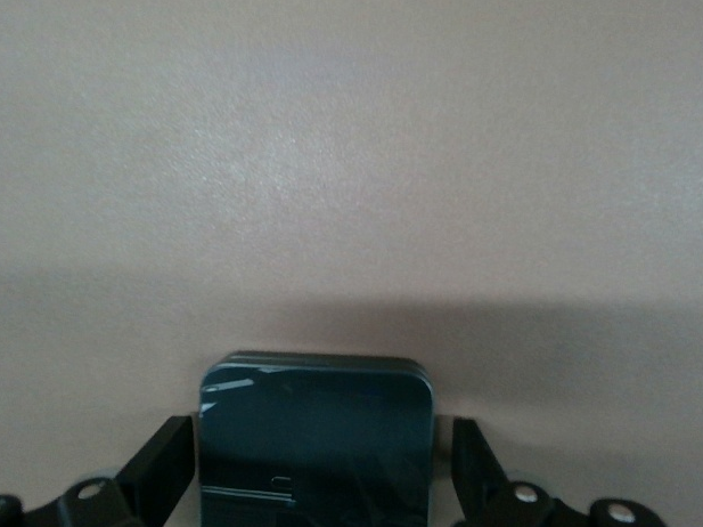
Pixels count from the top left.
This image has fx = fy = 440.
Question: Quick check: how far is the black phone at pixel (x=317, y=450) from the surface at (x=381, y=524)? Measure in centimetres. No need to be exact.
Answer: 3 cm or so.

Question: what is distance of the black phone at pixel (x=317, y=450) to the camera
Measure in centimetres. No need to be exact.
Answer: The depth is 14 cm.

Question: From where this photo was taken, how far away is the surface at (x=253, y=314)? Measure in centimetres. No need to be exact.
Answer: Around 15 cm.

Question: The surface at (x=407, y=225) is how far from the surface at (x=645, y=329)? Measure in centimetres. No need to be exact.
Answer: The distance is about 8 cm.

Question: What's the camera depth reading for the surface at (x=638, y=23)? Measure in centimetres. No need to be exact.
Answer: Around 14 cm.

